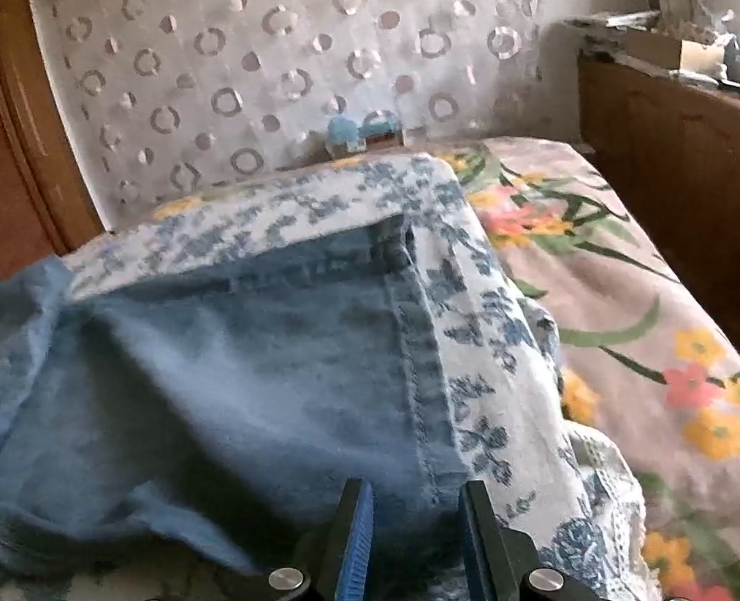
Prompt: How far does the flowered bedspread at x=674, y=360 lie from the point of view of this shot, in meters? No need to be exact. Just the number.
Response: 0.52

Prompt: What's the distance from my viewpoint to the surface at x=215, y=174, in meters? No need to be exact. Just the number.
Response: 2.13

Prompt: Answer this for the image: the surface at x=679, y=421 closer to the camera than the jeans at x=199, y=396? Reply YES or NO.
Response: NO

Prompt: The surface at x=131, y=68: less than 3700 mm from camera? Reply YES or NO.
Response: YES

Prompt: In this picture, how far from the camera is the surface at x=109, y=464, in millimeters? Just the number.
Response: 203

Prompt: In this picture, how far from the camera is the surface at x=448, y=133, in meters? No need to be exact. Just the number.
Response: 2.02

